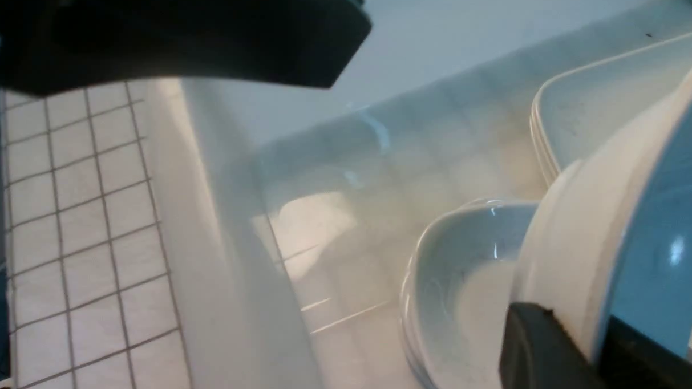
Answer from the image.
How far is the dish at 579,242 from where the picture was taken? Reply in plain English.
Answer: From the viewpoint of this photo, the dish at 579,242 is 0.11 m away.
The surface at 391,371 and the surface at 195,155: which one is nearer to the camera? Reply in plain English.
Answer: Checking the surface at 391,371 against the surface at 195,155, the one with less depth is the surface at 195,155.
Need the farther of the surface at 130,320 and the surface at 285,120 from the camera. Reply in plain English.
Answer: Checking the surface at 130,320 against the surface at 285,120, the farther from the camera turns out to be the surface at 285,120.
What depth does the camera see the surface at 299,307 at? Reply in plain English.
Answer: The camera depth at the surface at 299,307 is 0.38 m.
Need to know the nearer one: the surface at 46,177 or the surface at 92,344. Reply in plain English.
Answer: Of the surface at 46,177 and the surface at 92,344, the camera is closer to the surface at 92,344.
